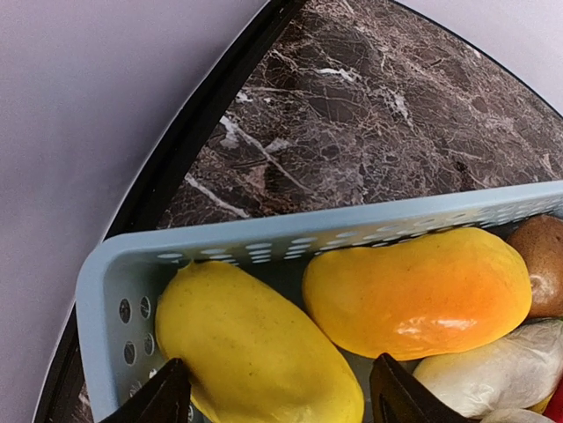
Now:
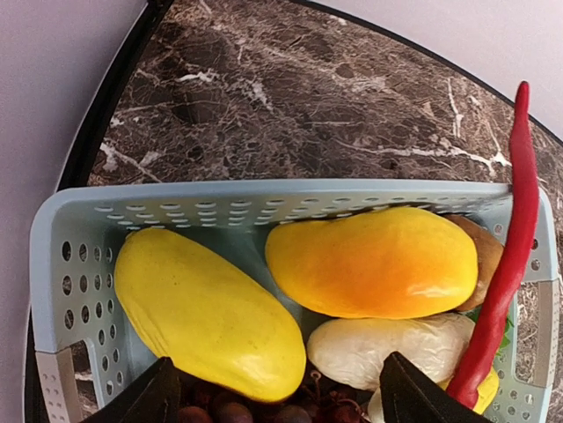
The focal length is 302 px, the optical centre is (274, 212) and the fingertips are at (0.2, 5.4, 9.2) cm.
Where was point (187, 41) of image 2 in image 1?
[329, 35]
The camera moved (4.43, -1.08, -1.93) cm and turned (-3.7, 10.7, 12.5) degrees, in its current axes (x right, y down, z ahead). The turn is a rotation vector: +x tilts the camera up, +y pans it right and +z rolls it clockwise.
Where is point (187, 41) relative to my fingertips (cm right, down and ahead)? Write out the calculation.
Same point in image 1: (329, 35)
Lens distortion: too large to triangulate
Depth: about 21.2 cm
Right of the camera: about -7.0 cm
Down from the camera: about -13.9 cm
Offset = (right, down, depth) - fingertips = (-7.0, -13.9, 21.2) - (0.2, 5.4, 9.2) = (-7.2, -19.3, 12.0) cm
Between the fingers? no
